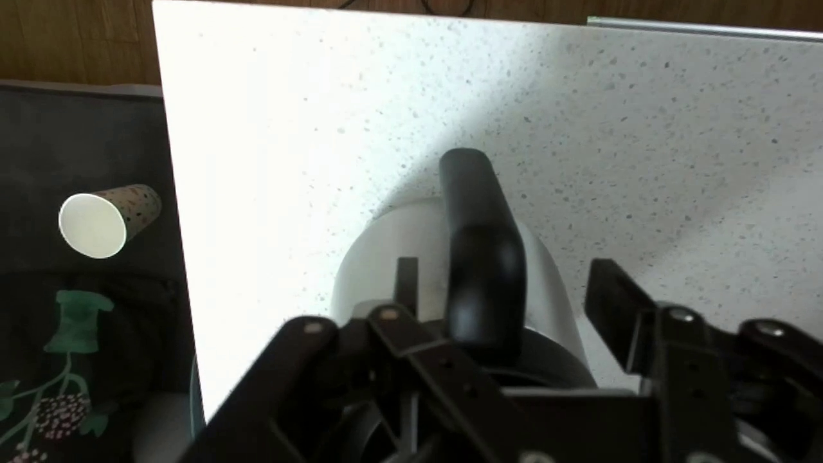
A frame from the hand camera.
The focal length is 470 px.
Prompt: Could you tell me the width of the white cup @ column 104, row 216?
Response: Best guess: 8.4 cm.

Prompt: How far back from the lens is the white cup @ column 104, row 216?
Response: About 61.5 cm from the camera.

